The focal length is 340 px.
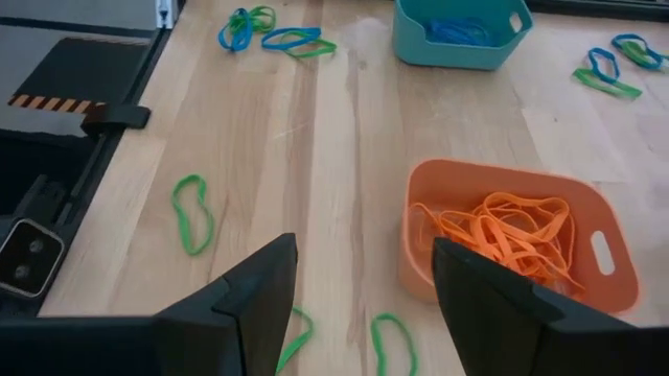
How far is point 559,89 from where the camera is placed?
409 mm

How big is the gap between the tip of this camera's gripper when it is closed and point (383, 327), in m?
0.161

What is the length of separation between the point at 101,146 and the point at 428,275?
0.313m

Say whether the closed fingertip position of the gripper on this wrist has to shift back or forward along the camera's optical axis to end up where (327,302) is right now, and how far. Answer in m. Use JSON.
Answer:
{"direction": "forward", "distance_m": 0.144}

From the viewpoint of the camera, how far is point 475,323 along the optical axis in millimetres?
80

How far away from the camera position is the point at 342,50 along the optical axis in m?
0.419

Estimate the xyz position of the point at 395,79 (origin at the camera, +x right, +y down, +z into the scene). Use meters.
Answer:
(0.070, -0.129, 0.395)

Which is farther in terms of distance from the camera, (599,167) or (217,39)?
(217,39)

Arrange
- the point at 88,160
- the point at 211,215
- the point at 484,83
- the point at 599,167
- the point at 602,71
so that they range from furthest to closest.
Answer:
the point at 602,71 > the point at 484,83 > the point at 599,167 > the point at 88,160 > the point at 211,215

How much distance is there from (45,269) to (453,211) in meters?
0.302

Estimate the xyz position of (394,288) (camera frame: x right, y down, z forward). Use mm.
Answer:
(45, 76, 262)

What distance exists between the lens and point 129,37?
1.653 meters

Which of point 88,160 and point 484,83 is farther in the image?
point 484,83

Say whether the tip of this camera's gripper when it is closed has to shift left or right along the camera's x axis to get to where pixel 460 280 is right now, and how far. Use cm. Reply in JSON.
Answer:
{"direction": "right", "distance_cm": 2.2}

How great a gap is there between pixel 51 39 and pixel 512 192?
2.129 meters

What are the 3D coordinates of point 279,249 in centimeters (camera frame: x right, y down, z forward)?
(-1.5, 1.5, 8.9)

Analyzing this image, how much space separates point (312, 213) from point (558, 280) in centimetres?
19.9

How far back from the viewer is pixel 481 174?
0.265 metres

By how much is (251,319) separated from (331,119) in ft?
1.011

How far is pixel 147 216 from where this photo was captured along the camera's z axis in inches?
10.97

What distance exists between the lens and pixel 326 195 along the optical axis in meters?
0.303

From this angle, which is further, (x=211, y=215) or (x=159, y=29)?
(x=159, y=29)

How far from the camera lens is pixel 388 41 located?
437mm

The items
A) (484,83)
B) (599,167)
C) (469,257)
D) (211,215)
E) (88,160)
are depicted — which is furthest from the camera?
(484,83)

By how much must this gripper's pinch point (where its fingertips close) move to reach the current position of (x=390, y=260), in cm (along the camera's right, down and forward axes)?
(3.4, 3.8, 16.5)

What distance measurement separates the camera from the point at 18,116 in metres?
1.321

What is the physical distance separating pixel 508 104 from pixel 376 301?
0.919 ft
